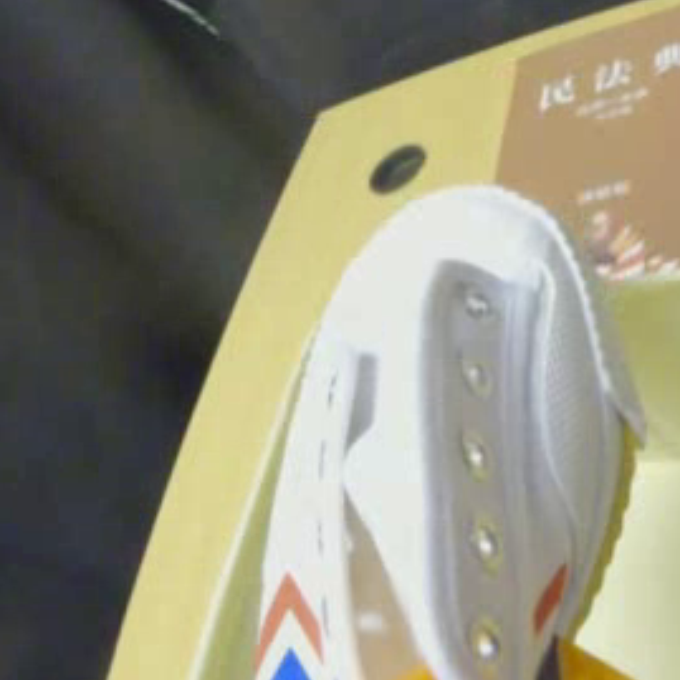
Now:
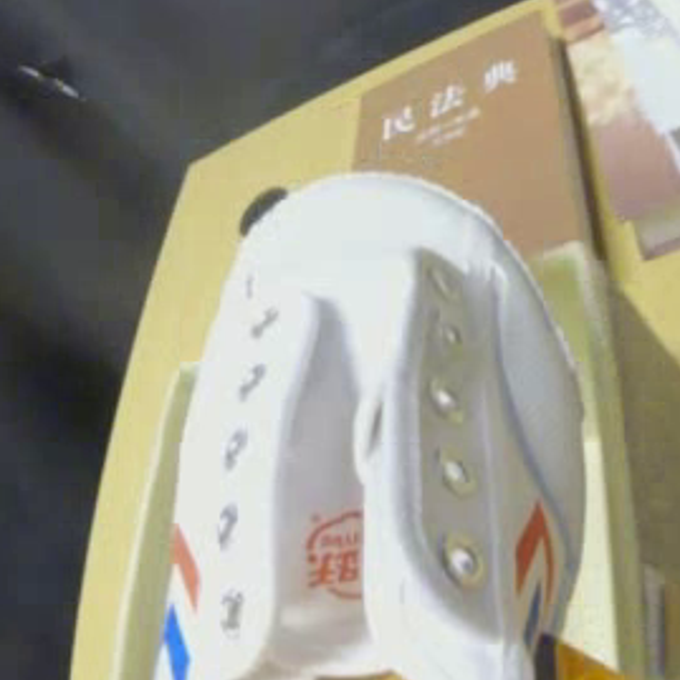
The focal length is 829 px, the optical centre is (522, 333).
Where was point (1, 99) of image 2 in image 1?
[134, 26]
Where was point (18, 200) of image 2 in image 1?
[140, 130]
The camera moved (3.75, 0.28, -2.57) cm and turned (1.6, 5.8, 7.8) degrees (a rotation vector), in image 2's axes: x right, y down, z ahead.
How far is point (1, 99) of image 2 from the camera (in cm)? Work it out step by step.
Same point in image 1: (134, 26)
Lens distortion: too large to triangulate
Depth ≈ 74.9 cm
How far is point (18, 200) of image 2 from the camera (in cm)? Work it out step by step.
Same point in image 1: (140, 130)
Lens distortion: too large to triangulate
Depth ≈ 77.3 cm
